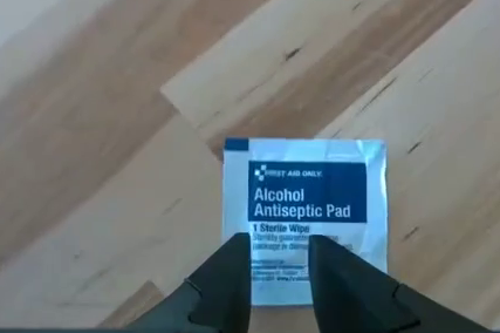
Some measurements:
(1) Measured only along the gripper's pointing direction, how far away from the fingertips is the packet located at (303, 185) (millimetres)?
Solution: About 16 mm.
(2) how much to move the arm left or right and up or down so it lines up with the packet
In millimetres, please.
Solution: Right by 6 mm, up by 15 mm.
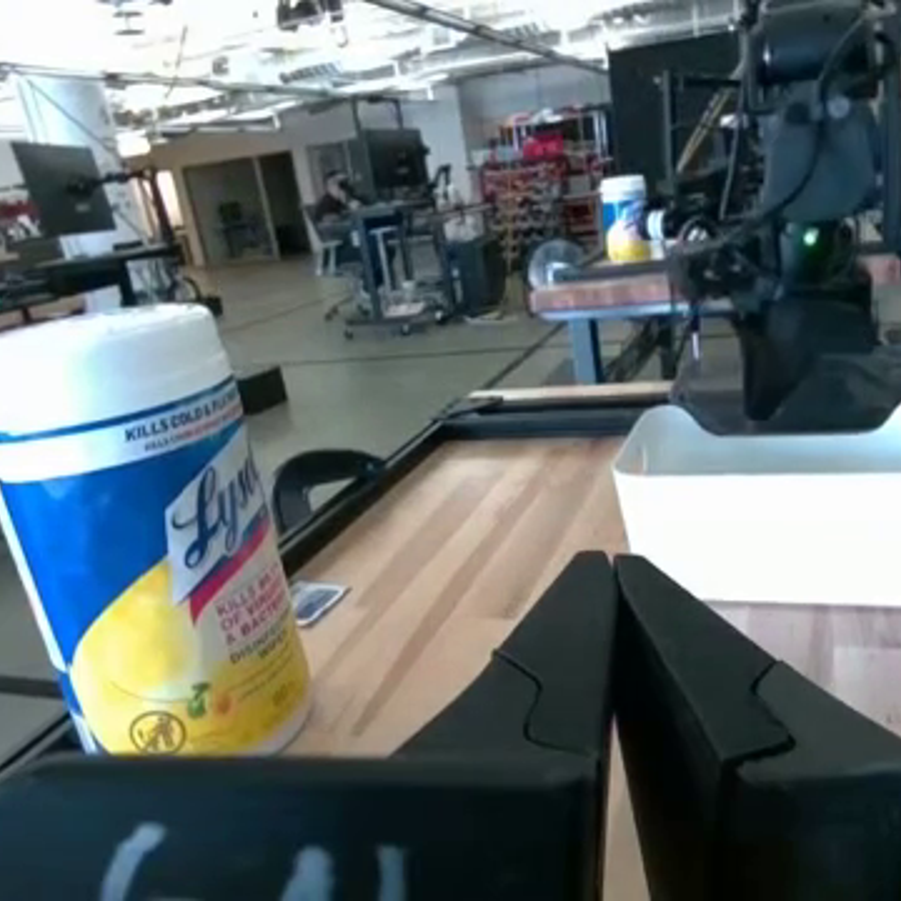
(3) Measured only along the gripper's pointing direction, how far away from the fingertips is the white bin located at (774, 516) (millimetres)?
Solution: About 297 mm.
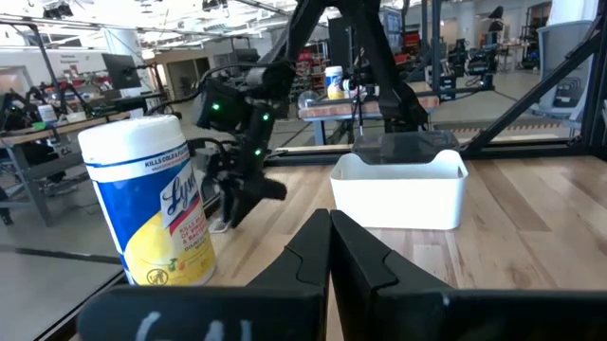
(4) Measured only along the gripper's pointing direction, how far away from the fingertips is the white bin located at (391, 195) (millimetres)?
Solution: About 297 mm.
